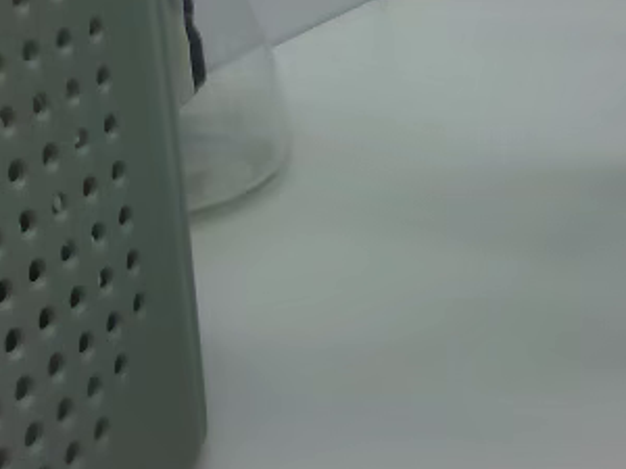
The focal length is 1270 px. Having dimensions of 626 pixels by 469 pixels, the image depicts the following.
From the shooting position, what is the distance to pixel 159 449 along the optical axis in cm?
29.4

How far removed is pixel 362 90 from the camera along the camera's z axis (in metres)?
0.659

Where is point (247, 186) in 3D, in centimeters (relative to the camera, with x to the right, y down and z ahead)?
(-2.7, -2.0, 52.1)

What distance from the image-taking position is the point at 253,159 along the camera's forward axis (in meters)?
0.529

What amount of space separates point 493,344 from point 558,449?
60 millimetres

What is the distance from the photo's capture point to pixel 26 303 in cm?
24.3

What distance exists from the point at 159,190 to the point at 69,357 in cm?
4.5

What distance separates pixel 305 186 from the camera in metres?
0.527

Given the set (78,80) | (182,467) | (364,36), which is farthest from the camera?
(364,36)

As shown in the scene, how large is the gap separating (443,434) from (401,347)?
0.052 m

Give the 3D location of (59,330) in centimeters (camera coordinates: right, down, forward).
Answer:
(-5.1, 1.9, 25.3)

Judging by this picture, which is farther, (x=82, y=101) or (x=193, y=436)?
(x=193, y=436)

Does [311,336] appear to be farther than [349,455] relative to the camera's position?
Yes

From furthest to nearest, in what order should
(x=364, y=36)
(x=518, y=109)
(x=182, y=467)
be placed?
(x=364, y=36), (x=518, y=109), (x=182, y=467)

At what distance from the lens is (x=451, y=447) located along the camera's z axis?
0.328 metres

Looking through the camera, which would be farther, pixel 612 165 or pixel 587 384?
pixel 612 165

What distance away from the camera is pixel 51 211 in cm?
24.8

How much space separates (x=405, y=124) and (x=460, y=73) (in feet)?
0.276

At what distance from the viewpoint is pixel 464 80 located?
656 mm

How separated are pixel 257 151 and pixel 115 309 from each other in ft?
0.876

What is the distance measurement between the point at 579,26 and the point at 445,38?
77 millimetres

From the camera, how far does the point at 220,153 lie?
0.517 metres

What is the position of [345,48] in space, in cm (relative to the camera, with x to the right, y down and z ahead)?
(1.9, -10.9, 74.7)
